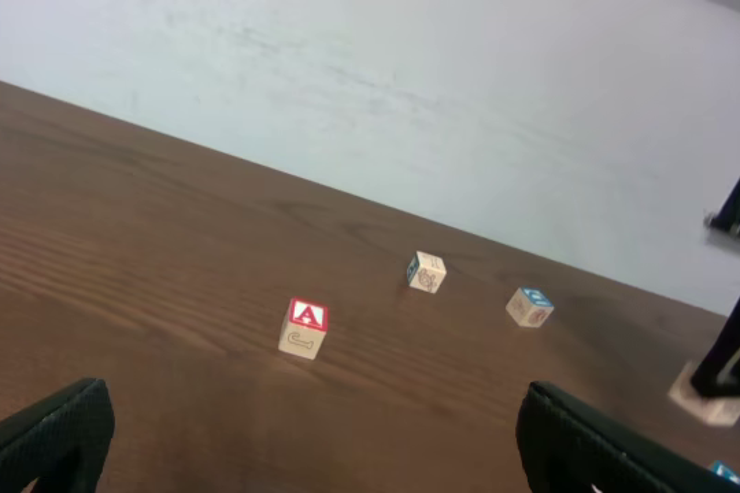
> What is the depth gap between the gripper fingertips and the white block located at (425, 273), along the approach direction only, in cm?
About 32.9 cm
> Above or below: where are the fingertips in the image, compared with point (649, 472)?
Above
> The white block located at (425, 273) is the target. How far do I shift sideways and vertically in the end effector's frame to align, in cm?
Right: 11.6 cm and down: 15.4 cm
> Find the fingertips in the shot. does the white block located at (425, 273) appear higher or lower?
Higher
